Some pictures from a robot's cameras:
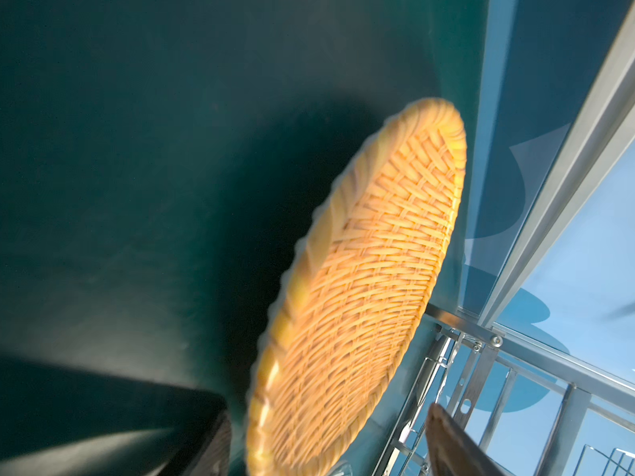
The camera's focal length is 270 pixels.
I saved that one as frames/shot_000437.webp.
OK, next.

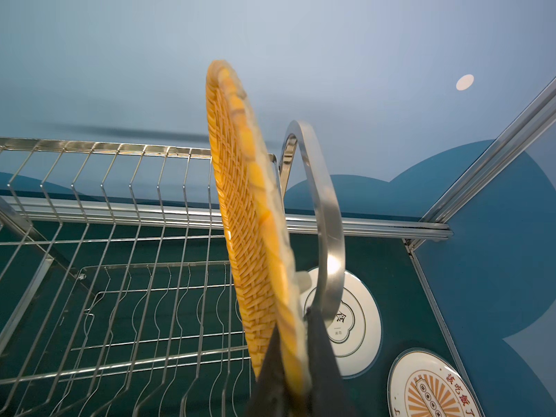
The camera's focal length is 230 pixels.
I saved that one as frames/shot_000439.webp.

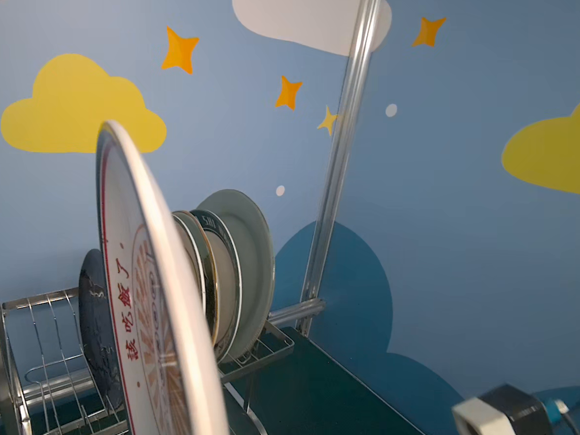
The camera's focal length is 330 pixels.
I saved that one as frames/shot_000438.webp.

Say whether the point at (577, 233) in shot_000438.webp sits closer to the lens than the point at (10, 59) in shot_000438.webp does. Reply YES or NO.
NO

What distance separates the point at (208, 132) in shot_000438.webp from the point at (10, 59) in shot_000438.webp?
324 millimeters

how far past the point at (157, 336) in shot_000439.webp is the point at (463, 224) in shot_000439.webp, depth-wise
91 millimeters

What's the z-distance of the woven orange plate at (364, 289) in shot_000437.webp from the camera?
127 millimeters

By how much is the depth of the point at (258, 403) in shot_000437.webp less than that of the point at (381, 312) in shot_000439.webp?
462 millimeters

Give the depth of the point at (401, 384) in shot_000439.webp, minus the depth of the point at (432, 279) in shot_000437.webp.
241 millimeters

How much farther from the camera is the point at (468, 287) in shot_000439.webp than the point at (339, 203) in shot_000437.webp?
428 millimeters

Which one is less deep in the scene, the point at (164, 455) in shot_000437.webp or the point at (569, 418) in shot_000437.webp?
The point at (164, 455) in shot_000437.webp

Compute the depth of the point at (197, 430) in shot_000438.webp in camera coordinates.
60 millimeters

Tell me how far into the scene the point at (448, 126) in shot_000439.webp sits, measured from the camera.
416 millimeters

